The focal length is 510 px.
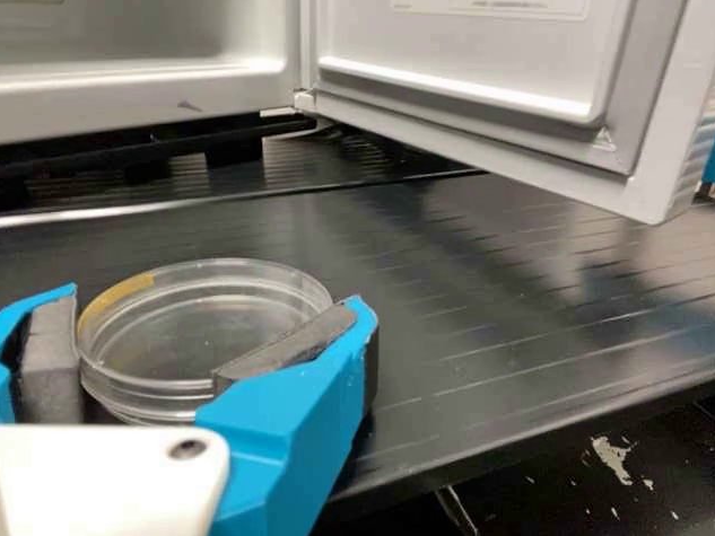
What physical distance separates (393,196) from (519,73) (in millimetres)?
125

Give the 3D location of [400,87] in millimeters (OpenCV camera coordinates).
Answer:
(30, -126, 354)

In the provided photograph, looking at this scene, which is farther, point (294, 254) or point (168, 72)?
point (168, 72)

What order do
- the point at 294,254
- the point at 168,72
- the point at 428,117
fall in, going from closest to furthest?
1. the point at 294,254
2. the point at 428,117
3. the point at 168,72

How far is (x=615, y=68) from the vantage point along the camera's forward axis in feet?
0.758

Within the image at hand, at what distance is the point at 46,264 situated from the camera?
27.2 centimetres

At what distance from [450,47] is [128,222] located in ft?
0.748

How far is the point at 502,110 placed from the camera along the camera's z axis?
0.288m

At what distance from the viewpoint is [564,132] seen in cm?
26.1

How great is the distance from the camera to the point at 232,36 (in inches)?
19.91

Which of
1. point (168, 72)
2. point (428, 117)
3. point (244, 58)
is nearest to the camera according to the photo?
point (428, 117)

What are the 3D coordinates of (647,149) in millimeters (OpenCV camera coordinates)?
(129, -53, 228)

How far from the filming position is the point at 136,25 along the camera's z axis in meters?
0.597

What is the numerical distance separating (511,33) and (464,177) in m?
0.149

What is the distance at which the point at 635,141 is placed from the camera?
0.232 metres

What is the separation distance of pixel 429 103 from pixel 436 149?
0.099 ft

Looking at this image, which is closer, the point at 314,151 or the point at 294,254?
the point at 294,254

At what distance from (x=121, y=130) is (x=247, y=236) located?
15.9cm

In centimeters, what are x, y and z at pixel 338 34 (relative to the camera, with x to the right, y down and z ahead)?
(-1.5, -18.4, 40.1)

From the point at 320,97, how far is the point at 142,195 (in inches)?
7.05

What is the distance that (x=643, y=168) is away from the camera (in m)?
0.233

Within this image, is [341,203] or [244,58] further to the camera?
[244,58]

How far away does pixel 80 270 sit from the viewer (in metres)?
0.266
